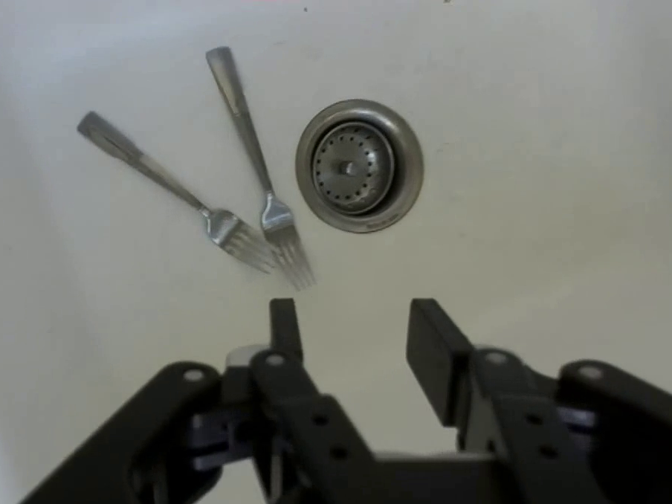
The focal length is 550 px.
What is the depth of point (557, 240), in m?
0.485
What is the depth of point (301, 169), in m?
0.461
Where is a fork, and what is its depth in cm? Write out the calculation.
Position in the image: (231, 233)
Edges: (80, 123), (272, 264)
Size in pixels = √((272 − 80)² + (264 − 123)²) = 238 px
True size ≈ 18.7 cm
Depth = focal length × true size / size in pixels = 550 × 18.7 / 238 = 43.2 cm
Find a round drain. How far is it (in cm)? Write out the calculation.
Position in the image: (360, 166)
Edges: (359, 99), (359, 232)
Size in pixels = 232 − 99 = 133 px
True size ≈ 11.4 cm
Depth = focal length × true size / size in pixels = 550 × 11.4 / 133 = 47.1 cm
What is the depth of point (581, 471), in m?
0.083
